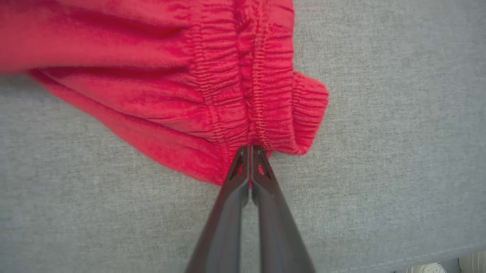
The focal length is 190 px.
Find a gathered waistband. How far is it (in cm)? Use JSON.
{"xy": [262, 95], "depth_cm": 8.8}
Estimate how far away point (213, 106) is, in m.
0.093
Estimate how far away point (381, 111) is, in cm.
11.1
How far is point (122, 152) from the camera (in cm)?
10.0
